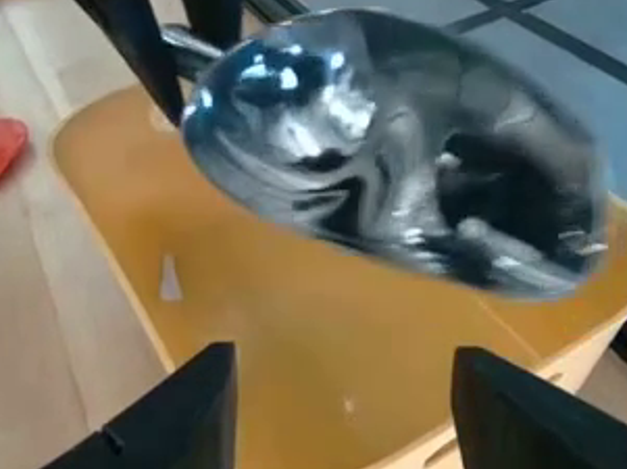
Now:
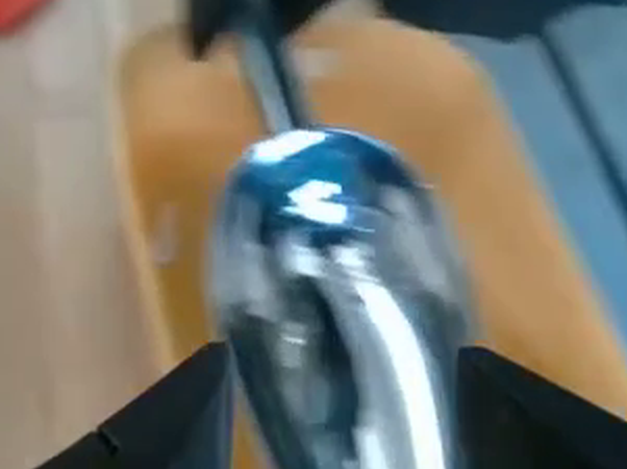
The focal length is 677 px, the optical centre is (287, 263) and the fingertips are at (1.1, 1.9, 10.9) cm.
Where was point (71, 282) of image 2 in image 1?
[79, 321]
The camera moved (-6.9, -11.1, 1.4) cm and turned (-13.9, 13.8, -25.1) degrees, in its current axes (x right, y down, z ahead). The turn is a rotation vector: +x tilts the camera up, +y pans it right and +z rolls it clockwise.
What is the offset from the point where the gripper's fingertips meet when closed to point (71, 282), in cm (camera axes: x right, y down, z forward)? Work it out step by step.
In image 1: (79, 321)
Lens distortion: small
With the camera's turn undone = (79, 321) rotated by (13.9, -13.8, 25.1) degrees = (-89, 10)
Parallax in y = 10 - 282 = -272 px
Pixels from centre = 10 - 263 = -253 px
Depth = (focal length * move down - pixels from centre * move ahead) / parallax = (677 * (-11.1) - (-253) * 1.4) / (-272) = (-7514.7 - (-354.2)) / (-272) = -7160.5 / (-272) = 26.3 cm
Right of the camera = (x - centre x) * depth / focal length = (71 - 287) * 26.3 / 677 = -8.4 cm
Down from the camera = (y - centre y) * depth / focal length = (282 - 263) * 26.3 / 677 = 0.7 cm
Offset = (right, down, depth) - fingertips = (-8.4, 0.7, 26.3) - (1.1, 1.9, 10.9) = (-9.5, -1.2, 15.4) cm
Between the fingers? no
